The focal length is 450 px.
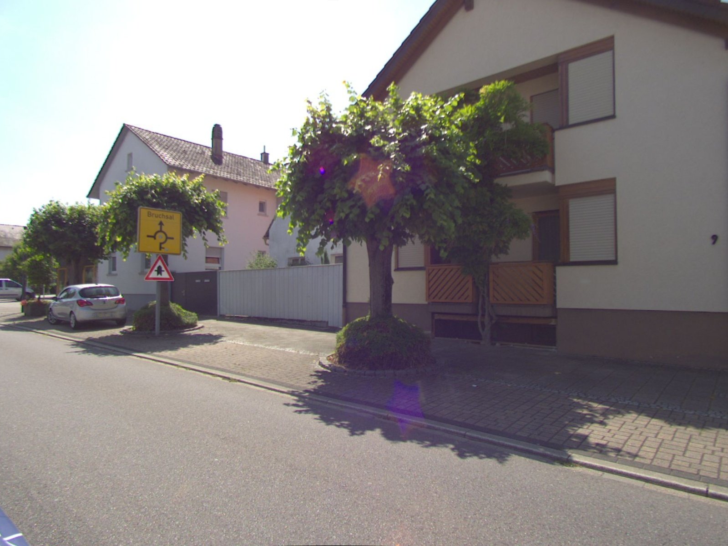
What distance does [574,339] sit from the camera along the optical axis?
956 cm

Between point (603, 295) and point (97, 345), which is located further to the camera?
point (97, 345)

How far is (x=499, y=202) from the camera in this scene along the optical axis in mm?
9473

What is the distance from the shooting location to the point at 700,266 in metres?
8.29

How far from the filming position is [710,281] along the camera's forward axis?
8199 millimetres

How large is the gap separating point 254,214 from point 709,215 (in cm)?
2035

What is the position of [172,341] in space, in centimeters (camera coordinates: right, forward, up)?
(-488, 1127, -169)

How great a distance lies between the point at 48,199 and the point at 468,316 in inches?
720

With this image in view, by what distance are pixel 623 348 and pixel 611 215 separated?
2.50m

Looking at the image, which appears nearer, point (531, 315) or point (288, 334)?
point (531, 315)

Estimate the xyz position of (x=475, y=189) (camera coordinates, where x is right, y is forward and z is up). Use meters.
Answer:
(2.13, 8.88, 1.56)

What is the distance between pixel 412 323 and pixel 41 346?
914 centimetres

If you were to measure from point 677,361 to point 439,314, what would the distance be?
15.9 feet

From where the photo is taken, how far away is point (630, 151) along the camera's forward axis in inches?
353

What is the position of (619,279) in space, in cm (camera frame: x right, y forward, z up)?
(487, 903, -12)

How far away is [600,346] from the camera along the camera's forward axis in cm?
921

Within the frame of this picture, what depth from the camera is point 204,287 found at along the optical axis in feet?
61.0

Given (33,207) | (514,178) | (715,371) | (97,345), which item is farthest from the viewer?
(33,207)

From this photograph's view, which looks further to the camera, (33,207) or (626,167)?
(33,207)

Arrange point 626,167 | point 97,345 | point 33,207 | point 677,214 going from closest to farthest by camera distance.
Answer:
point 677,214, point 626,167, point 97,345, point 33,207

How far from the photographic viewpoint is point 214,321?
53.6 ft

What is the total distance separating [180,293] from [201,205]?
22.9 feet

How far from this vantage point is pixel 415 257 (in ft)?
39.5
